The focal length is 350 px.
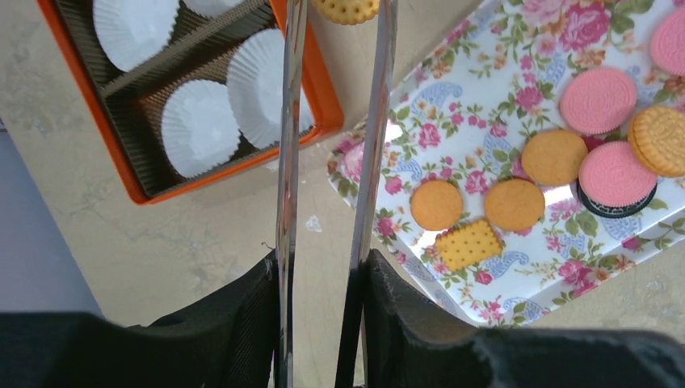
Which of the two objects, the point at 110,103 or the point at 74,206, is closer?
the point at 110,103

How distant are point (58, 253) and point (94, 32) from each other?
32.0cm

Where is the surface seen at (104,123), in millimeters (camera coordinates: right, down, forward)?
(-217, -66, 307)

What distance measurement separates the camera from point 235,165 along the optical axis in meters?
0.274

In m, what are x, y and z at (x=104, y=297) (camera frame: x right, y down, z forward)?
(-0.314, 0.130, 0.444)

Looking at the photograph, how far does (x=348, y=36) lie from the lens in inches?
11.02

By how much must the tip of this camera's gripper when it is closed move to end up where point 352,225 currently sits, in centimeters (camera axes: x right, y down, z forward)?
(1.2, 0.1, 17.2)

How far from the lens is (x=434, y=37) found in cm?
26.2

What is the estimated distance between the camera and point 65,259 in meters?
0.477

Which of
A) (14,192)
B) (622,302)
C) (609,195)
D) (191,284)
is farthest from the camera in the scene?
(14,192)

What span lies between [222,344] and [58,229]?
0.560 meters

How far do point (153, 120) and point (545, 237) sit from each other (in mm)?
371

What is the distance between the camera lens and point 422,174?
0.941 feet

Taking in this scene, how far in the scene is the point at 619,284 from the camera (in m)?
0.268

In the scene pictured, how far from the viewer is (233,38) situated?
28.2 centimetres

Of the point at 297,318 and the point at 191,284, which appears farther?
the point at 191,284

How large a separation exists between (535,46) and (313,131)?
6.59 inches

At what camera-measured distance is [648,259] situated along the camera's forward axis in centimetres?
25.9

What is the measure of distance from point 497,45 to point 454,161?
89 millimetres

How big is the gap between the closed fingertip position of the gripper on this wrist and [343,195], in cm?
15.2

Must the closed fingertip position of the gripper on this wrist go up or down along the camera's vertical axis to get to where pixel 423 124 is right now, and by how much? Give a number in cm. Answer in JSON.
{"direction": "up", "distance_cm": 8.3}

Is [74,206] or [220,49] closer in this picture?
[220,49]

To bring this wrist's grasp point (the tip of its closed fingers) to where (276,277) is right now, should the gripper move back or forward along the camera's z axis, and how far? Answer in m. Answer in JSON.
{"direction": "back", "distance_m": 0.035}

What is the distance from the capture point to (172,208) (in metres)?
0.375

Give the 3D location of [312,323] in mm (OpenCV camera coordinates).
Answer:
(-37, 131, 361)

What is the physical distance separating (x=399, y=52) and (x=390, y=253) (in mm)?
163

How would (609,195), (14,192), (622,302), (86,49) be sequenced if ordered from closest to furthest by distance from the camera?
1. (609,195)
2. (622,302)
3. (86,49)
4. (14,192)
